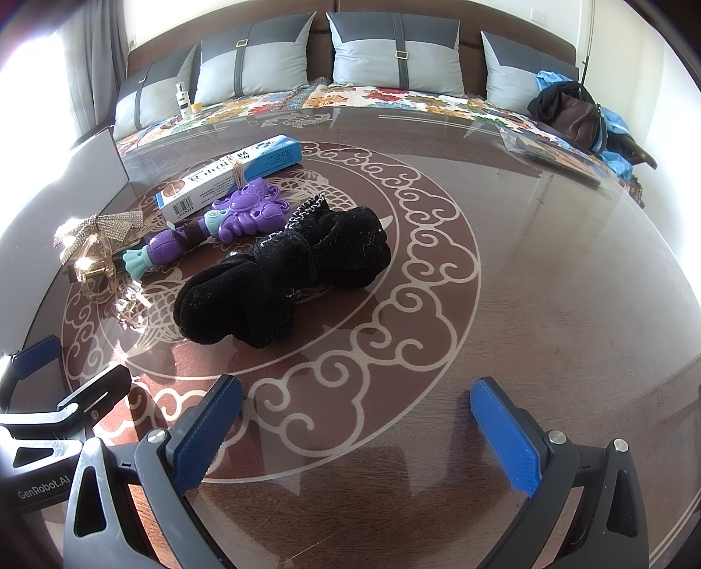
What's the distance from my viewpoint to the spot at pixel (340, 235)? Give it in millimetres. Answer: It's roughly 115 millimetres from the lens.
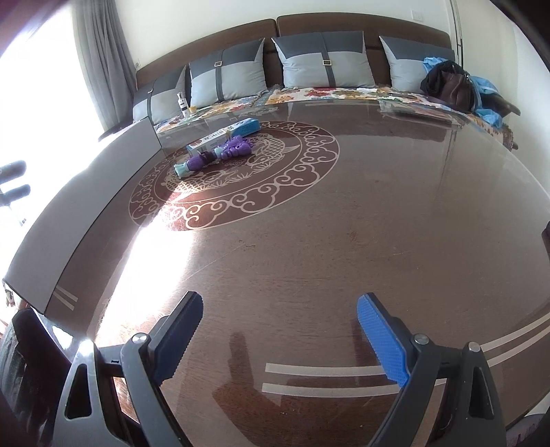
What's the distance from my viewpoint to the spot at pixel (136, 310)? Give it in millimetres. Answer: It's roughly 152 millimetres from the lens.
